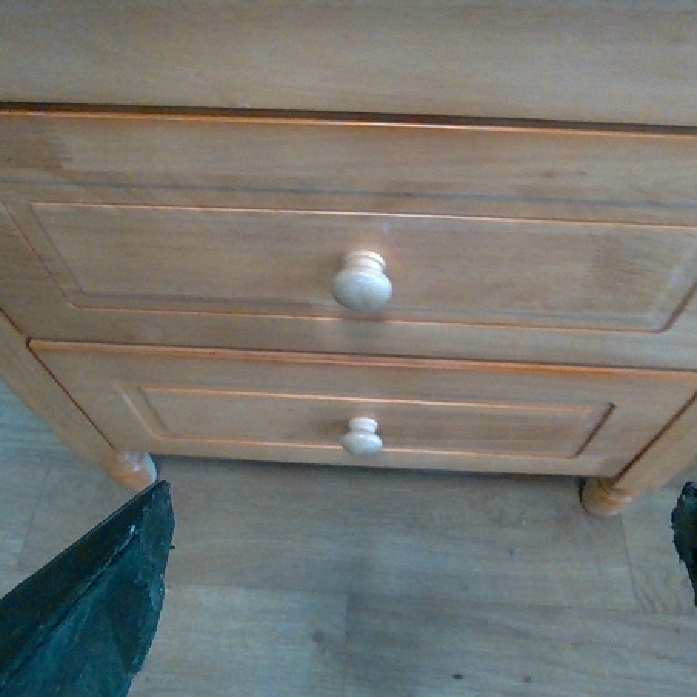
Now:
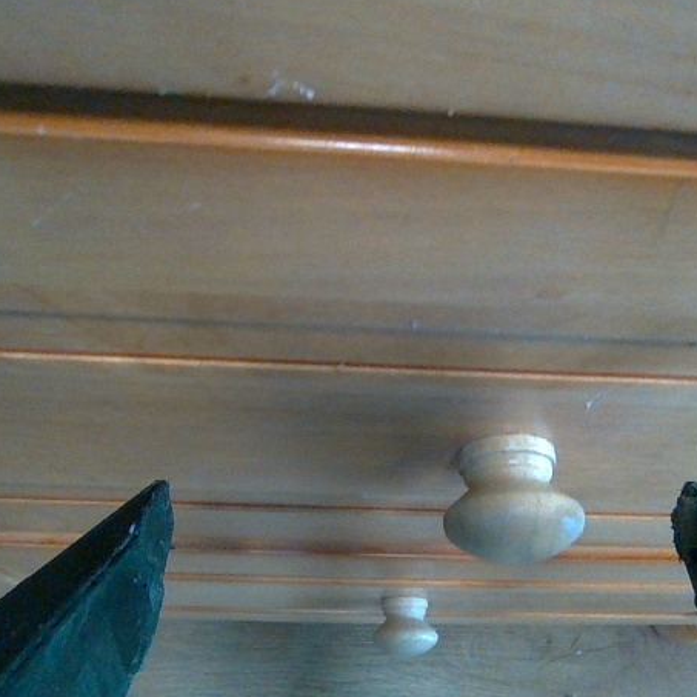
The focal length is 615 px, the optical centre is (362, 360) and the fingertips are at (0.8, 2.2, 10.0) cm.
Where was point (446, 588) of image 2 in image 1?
[384, 406]
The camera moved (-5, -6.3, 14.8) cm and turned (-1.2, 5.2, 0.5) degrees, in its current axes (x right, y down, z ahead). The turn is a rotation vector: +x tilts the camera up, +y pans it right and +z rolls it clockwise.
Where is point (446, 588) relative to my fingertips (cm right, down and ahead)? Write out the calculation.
Match in image 1: (384, 406)
Lens distortion: small
Without the rotation = (384, 406) rotated by (1.2, -5.2, -0.5) degrees = (328, 393)
Shift in y = 393 - 588 = -195 px
Pixels from centre = 393 - 360 = 33 px
Depth = (focal length * move down - pixels from centre * move ahead) / shift = (615 * (-6.3) - 33 * 14.8) / (-195) = (-3874.5 - 488.4) / (-195) = -4362.9 / (-195) = 22.4 cm
Right of the camera = (x - centre x) * depth / focal length = (446 - 362) * 22.4 / 615 = 3.1 cm
Down from the camera = (y - centre y) * depth / focal length = (588 - 360) * 22.4 / 615 = 8.3 cm
From the fingertips = (right, down, depth) - fingertips = (3.1, 8.3, 22.4) - (0.8, 2.2, 10.0) = (2.3, 6.1, 12.4) cm
Would closing now pinch that exact spot? no
